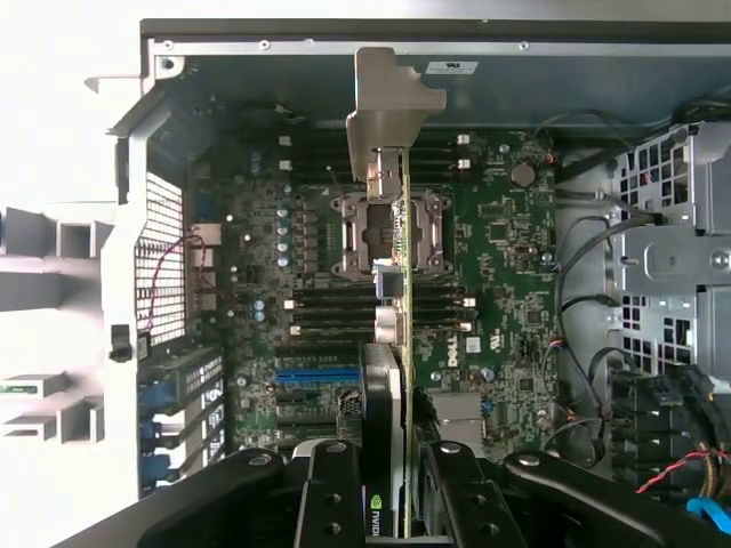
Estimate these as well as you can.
camera range to the gpu located at (x=395, y=376) - 13.8cm.
viewer distance to the CPU socket located at (x=368, y=234) - 38.1cm.
distance camera to the spot at pixel (x=74, y=193) - 39.5cm.
the gpu located at (x=395, y=376) to the CPU socket located at (x=368, y=234) dist - 25.2cm.
